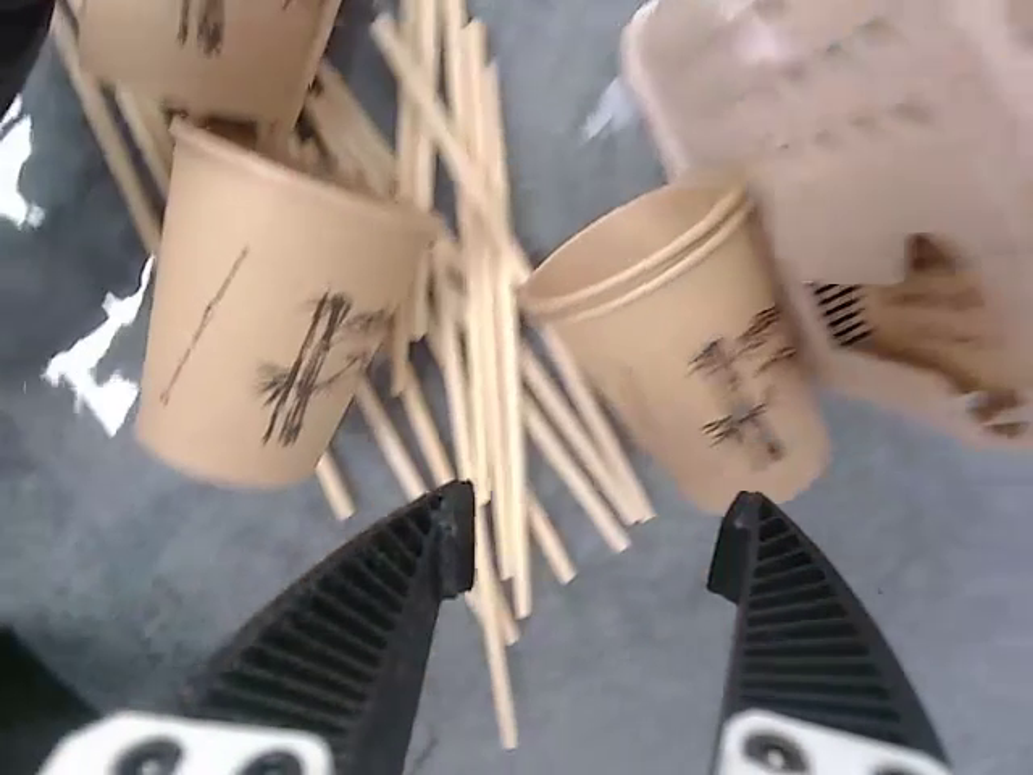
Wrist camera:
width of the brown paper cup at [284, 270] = 2 inches.
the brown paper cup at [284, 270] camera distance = 7 inches.
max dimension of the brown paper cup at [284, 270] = 3 inches.
